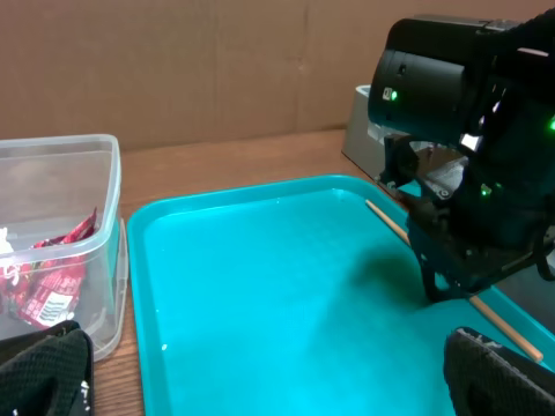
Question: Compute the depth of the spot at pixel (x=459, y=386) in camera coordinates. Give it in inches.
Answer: 3.5in.

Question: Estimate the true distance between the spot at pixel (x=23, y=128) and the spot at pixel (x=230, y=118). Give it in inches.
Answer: 11.8in.

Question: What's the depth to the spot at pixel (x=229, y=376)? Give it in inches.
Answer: 10.6in.

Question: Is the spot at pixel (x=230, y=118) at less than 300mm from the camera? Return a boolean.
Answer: False

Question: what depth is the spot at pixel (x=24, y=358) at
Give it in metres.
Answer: 0.071m.

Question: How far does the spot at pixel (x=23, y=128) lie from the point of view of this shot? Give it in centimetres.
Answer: 51.8cm.

